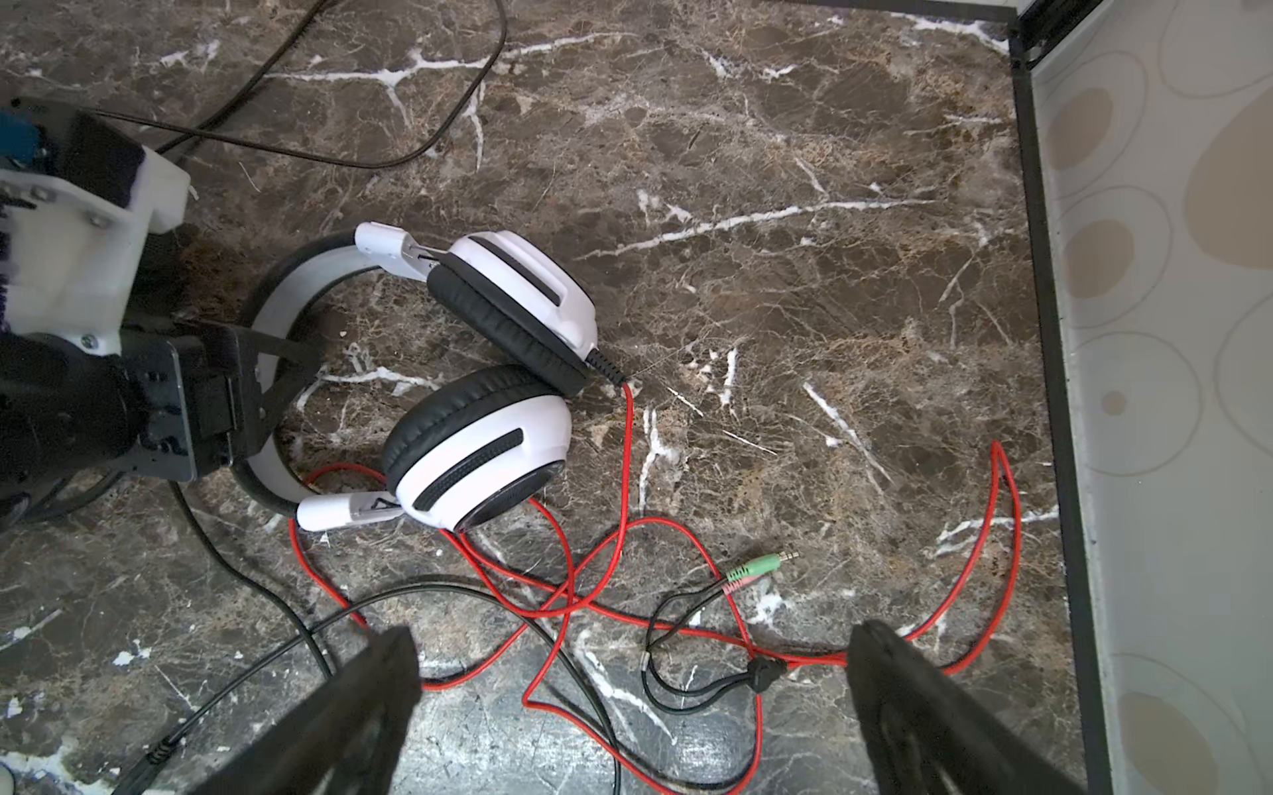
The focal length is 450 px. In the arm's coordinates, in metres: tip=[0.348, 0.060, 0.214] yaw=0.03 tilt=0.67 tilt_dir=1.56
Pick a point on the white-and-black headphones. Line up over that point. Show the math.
White-and-black headphones: pixel (475, 448)
Where the gripper would land: (622, 541)
Error right in the picture ≈ -0.067 m
Error up in the picture ≈ 0.047 m
Picture right, in the arm's axes = (cos(yaw), sin(yaw)) = (cos(0.03), sin(0.03)) = (1.000, 0.030)
Picture up, in the arm's axes = (-sin(yaw), cos(yaw)) = (-0.030, 1.000)
Move = error right * picture right + error up * picture up = -0.067 * (1.000, 0.030) + 0.047 * (-0.030, 1.000) = (-0.068, 0.045) m
Target = tip + move = (0.348, 0.060) + (-0.068, 0.045) = (0.280, 0.105) m
Distance to move = sqrt((-0.068)^2 + 0.045^2) = 0.082 m
Lined up already (within 0.02 m)? 0.082 >= 0.02, so no
